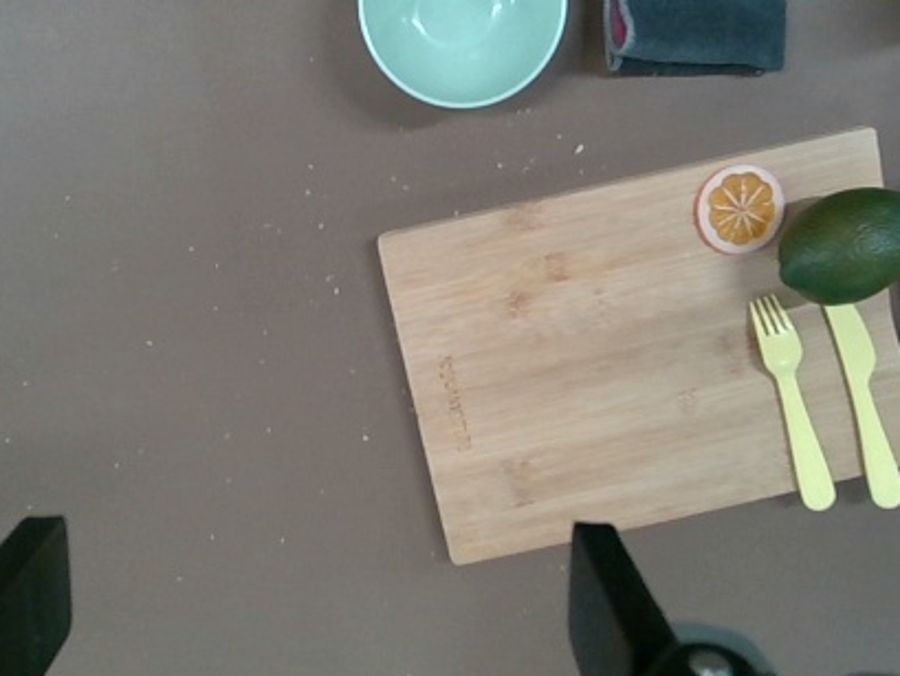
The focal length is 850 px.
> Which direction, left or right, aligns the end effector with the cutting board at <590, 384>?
right
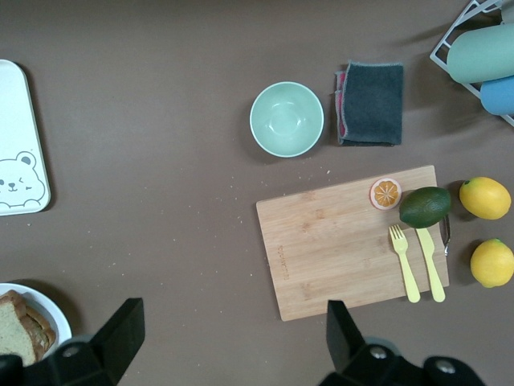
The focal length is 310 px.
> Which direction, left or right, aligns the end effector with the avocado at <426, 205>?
right
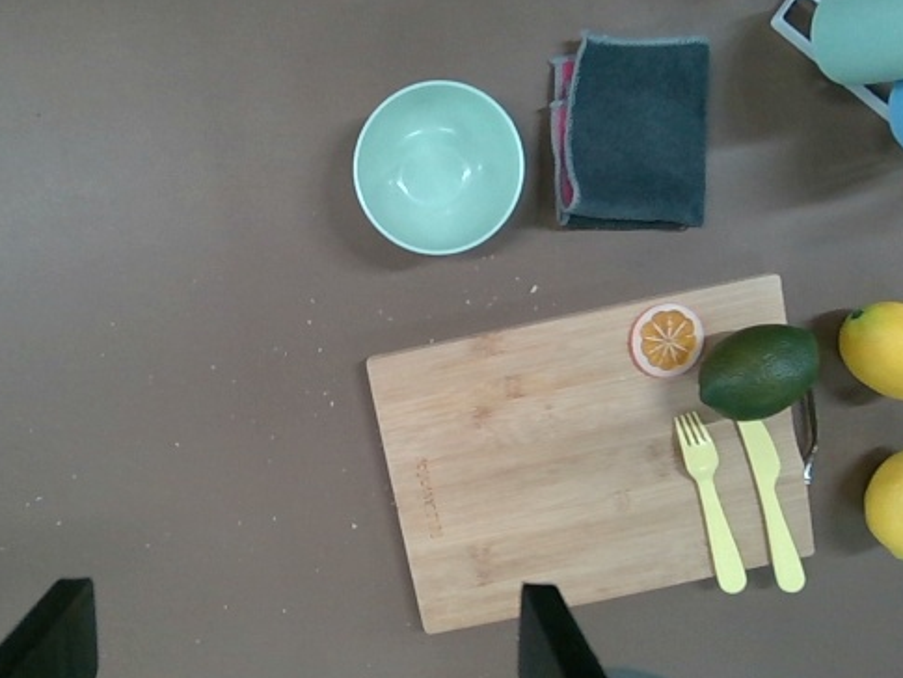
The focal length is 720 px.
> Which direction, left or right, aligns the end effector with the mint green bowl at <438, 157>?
right
